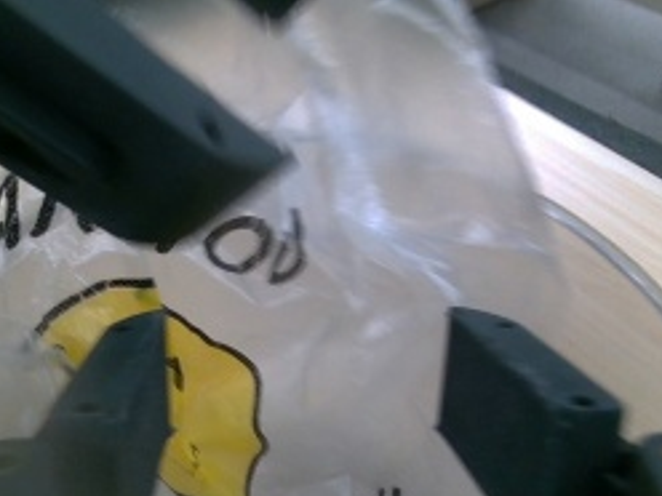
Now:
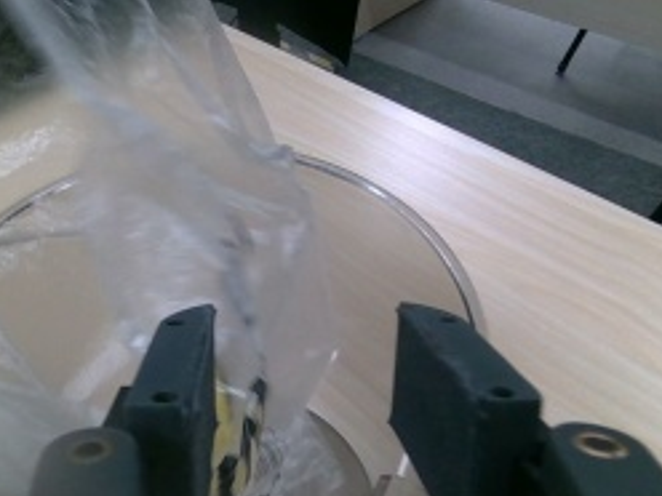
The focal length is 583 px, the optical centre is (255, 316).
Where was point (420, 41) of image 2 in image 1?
[517, 31]
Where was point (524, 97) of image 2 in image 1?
[625, 103]
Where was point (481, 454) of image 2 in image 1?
on the gripper
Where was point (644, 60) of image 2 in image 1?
out of view
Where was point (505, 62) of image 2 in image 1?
[609, 63]
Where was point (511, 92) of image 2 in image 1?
[611, 96]
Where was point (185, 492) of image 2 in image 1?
on the gripper
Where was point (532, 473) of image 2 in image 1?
on the gripper
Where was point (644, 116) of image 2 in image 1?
out of view
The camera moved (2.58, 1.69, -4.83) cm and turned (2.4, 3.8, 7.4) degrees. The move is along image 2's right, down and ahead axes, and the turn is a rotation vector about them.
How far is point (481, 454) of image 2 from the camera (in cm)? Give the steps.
Same point in image 1: it moves with the camera, so can't triangulate
Estimated depth ≈ 7.3 cm
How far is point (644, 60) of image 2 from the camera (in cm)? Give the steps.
Same point in image 1: out of view, so can't triangulate
Estimated depth ≈ 169.3 cm
